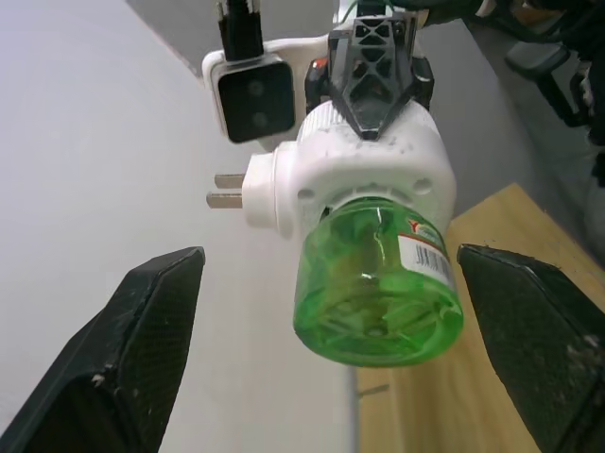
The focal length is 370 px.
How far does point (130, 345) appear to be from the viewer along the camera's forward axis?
62 mm

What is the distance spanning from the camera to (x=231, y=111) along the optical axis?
7.88 inches

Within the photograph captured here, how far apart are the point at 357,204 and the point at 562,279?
51 mm

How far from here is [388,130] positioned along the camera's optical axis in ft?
0.36

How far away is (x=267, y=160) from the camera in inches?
5.15

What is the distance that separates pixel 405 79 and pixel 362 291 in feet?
0.25

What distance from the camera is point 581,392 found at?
0.198 ft

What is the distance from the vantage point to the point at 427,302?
88mm

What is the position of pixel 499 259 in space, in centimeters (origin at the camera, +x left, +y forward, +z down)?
(-4.5, 8.3, 0.8)

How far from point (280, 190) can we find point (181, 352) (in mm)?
58

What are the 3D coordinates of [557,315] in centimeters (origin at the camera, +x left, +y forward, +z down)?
(-4.5, 6.6, 1.6)

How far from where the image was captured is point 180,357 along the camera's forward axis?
0.08 meters

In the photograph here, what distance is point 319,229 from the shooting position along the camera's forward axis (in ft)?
0.35

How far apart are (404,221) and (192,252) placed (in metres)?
0.06

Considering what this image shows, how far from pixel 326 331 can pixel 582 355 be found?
53 mm

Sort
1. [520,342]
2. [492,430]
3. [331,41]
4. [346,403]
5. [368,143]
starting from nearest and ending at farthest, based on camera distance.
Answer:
[520,342] < [368,143] < [331,41] < [492,430] < [346,403]

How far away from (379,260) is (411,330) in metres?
0.02

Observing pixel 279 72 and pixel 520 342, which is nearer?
pixel 520 342

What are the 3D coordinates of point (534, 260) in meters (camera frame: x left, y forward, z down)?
(-0.050, 0.080, 0.008)

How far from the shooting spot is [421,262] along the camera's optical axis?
8.9 centimetres

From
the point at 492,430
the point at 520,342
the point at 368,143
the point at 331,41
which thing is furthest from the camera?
the point at 492,430

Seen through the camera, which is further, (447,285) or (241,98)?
(241,98)
